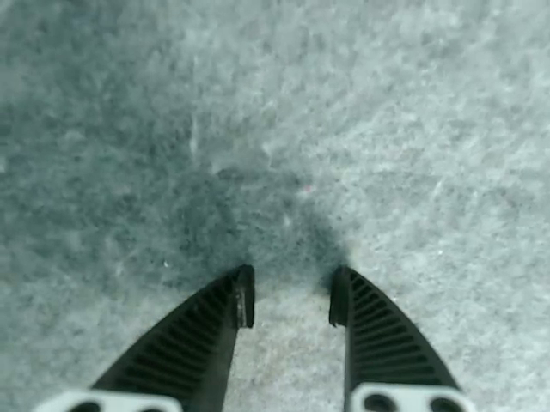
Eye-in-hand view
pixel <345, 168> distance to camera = 4.4 inches
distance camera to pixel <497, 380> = 5.0 inches
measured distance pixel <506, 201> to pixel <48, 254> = 5.5 inches
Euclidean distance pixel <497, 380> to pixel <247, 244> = 3.7 inches
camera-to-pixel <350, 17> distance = 4.1 inches
